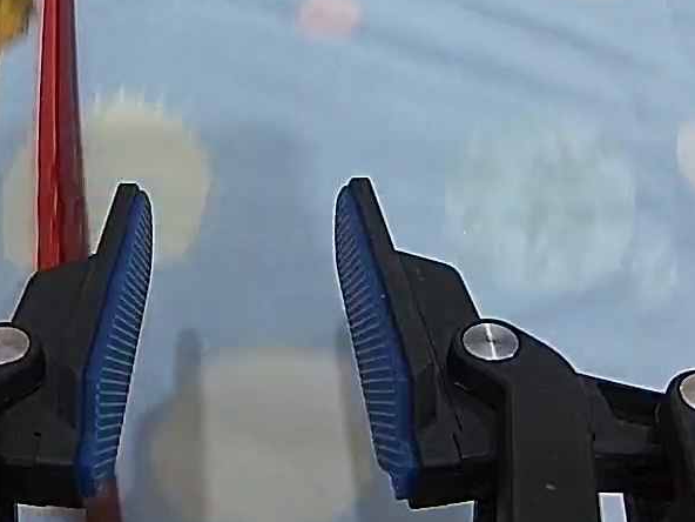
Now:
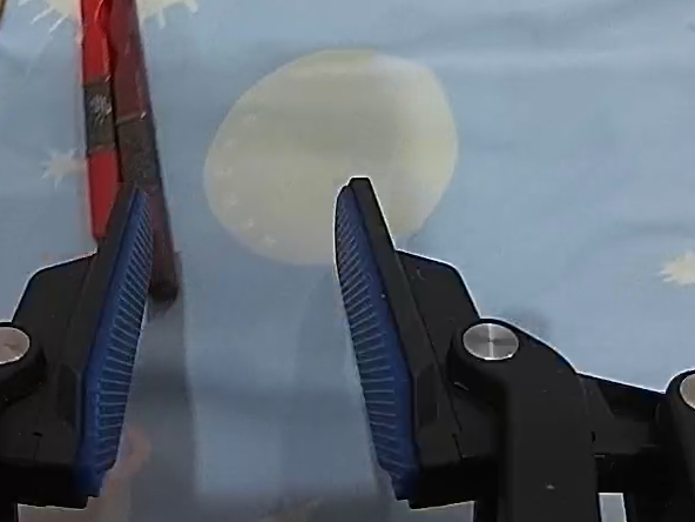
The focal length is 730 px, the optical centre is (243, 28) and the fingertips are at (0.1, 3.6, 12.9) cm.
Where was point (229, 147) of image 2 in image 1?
[173, 438]
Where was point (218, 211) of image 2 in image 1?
[162, 490]
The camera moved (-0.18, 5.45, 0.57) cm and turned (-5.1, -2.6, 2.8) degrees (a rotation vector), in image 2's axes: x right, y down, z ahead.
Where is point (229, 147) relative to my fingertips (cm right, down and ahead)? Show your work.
Same point in image 1: (173, 438)
Lens distortion: too large to triangulate
Estimated depth ≈ 15.1 cm
Right of the camera = (x - centre x) × depth / focal length = (229 - 243) × 15.1 / 730 = -0.3 cm
Down from the camera = (y - centre y) × depth / focal length = (147 - 28) × 15.1 / 730 = 2.5 cm
From the fingertips = (right, down, depth) - fingertips = (-0.3, 2.5, 15.1) - (0.1, 3.6, 12.9) = (-0.4, -1.1, 2.2) cm
Between the fingers? no
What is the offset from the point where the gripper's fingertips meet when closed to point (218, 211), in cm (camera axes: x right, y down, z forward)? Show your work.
Same point in image 1: (162, 490)
Lens distortion: too large to triangulate
Estimated depth ≈ 14.2 cm
Right of the camera = (x - centre x) × depth / focal length = (218 - 243) × 14.2 / 730 = -0.5 cm
Down from the camera = (y - centre y) × depth / focal length = (211 - 28) × 14.2 / 730 = 3.6 cm
From the fingertips = (right, down, depth) - fingertips = (-0.5, 3.6, 14.2) - (0.1, 3.6, 12.9) = (-0.6, 0.0, 1.3) cm
Between the fingers? maybe
